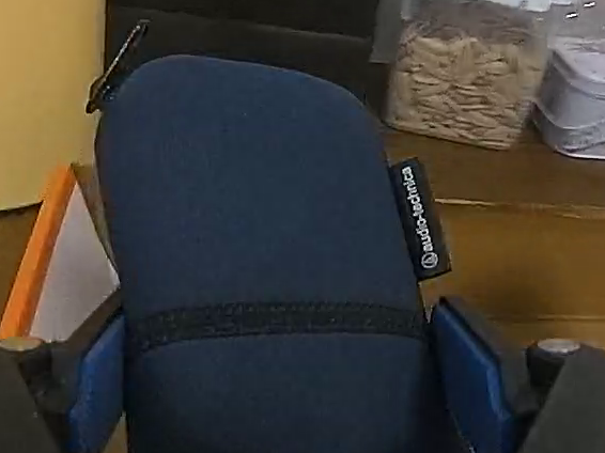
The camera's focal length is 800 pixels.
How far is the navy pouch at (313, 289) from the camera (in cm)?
14.3
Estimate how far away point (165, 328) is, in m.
0.127
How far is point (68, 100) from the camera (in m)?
0.406
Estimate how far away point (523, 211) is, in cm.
35.0
